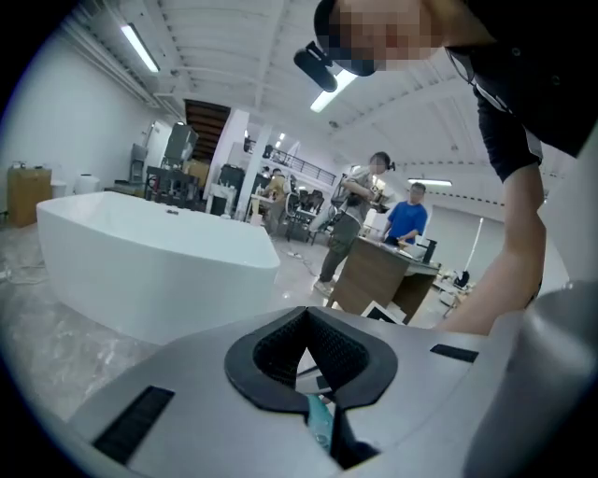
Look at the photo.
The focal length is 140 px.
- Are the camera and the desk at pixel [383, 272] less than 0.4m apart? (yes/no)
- No.
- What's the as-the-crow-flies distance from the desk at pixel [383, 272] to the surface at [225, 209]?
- 2.68m.
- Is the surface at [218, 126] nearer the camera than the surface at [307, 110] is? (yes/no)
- No.
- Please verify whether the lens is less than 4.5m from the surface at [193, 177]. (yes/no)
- Yes.
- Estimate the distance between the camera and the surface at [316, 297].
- 1.59m.
